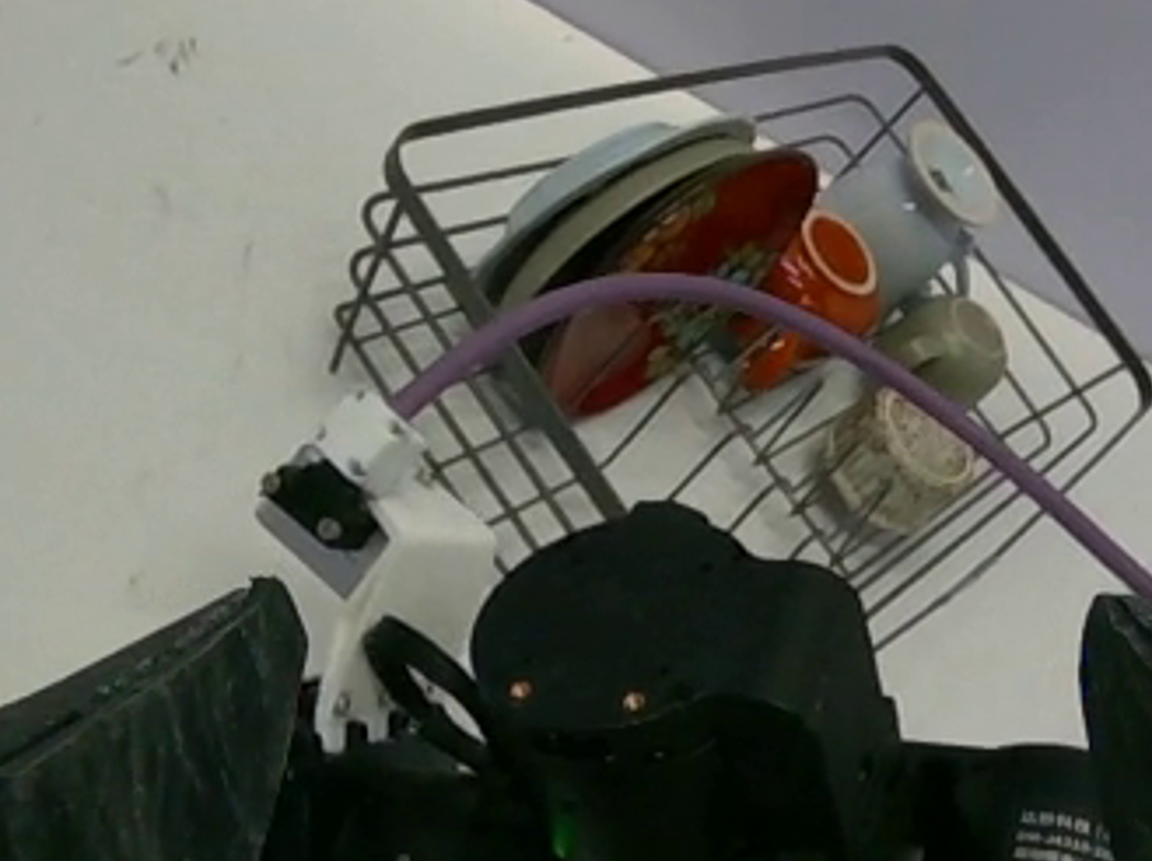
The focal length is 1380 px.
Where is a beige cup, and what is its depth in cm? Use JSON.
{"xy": [943, 337], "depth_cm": 73.0}
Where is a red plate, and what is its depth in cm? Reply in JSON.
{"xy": [726, 225], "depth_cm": 60.8}
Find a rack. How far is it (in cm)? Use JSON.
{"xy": [733, 453], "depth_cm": 68.8}
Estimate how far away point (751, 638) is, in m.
0.242
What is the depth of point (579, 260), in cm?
54.3
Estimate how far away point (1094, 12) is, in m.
0.794
